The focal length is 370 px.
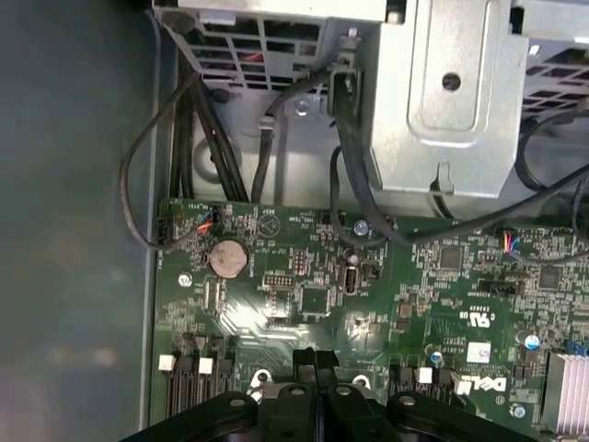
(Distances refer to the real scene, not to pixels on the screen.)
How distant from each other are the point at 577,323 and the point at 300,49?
0.709 ft

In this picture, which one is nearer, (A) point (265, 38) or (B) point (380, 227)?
(A) point (265, 38)

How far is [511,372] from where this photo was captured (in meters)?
0.21

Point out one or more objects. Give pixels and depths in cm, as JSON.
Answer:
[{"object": "round coin battery", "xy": [229, 258], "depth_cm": 19.7}, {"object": "grey metal drive cage", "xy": [442, 93], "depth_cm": 11.7}]

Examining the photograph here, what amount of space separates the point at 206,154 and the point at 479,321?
186 millimetres

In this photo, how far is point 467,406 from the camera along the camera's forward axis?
0.630ft

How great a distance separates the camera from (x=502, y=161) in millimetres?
119

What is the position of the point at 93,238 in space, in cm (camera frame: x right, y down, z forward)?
(-7.8, 0.5, 13.9)

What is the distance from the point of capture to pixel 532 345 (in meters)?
0.20

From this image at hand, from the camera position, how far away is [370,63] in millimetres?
124

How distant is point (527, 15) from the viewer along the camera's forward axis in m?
0.12

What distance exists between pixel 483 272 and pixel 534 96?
96mm

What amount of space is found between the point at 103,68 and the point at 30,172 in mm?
56

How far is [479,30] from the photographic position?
0.12 meters

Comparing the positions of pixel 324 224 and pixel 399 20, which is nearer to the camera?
pixel 399 20

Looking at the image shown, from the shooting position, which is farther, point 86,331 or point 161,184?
point 161,184

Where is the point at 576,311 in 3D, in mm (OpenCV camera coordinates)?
(164, 50, 209)

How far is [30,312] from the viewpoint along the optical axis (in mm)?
107
